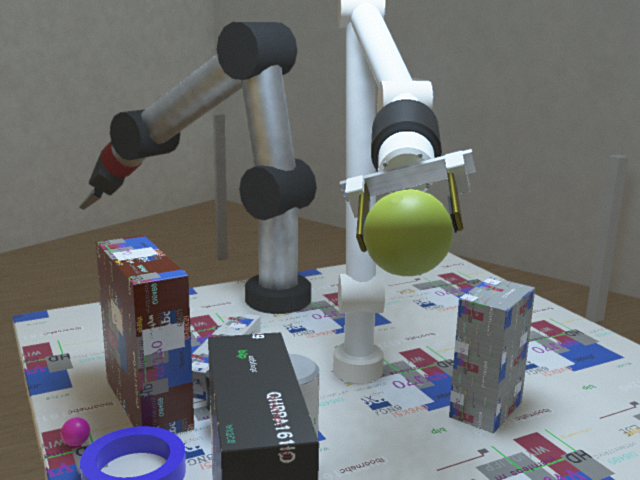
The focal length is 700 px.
Prompt: Is the ball at (75, 431) in front of the point at (335, 102), as seen from the camera? Answer yes or no.
Response: Yes.

Prompt: Under 36cm from the camera, the box at (491, 353)? Answer yes or no.
Response: No.

Prompt: Out of the point at (490, 333) and the point at (258, 353), which one is the farther away?
Response: The point at (490, 333).

Prompt: Of the point at (250, 338) and the point at (506, 348), which has the smaller depth?
Response: The point at (250, 338).

Prompt: Is the point at (387, 318) nearer than 50cm to the camera or not? Answer yes or no.
Response: No.

Prompt: Find the distance between the point at (272, 216) and the camera. Use cm. Round it.
Response: Approx. 110cm.

Prompt: how far between the ball at (75, 431) and the point at (506, 348)
Use cm. Round it.
Response: Approx. 49cm.

